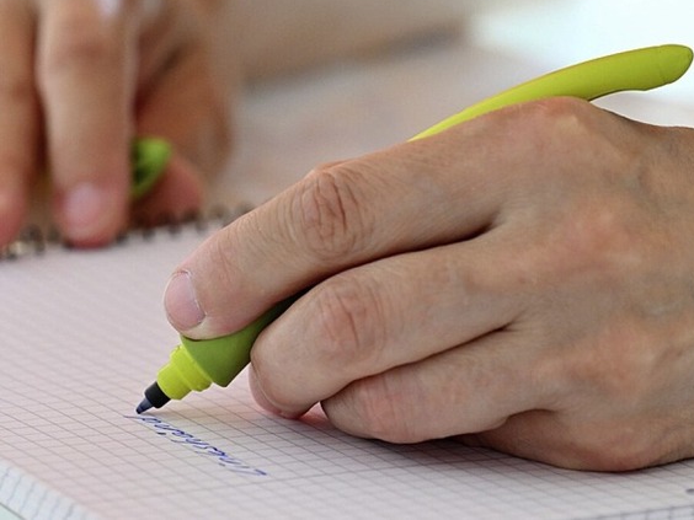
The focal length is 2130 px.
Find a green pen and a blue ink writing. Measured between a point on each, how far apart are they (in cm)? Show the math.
Green pen: at (555, 84), depth ≈ 42.5 cm
Blue ink writing: at (197, 445), depth ≈ 40.9 cm
Offset in the image plane ≈ 9.9 cm
Depth offset = 42.5 - 40.9 = 1.6 cm
Total distance = √(offset in the image plane² + depth offset²) = √(9.9² + 1.6²) = 10.0 cm
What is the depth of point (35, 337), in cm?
48.3
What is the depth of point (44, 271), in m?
0.55
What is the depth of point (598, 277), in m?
0.40
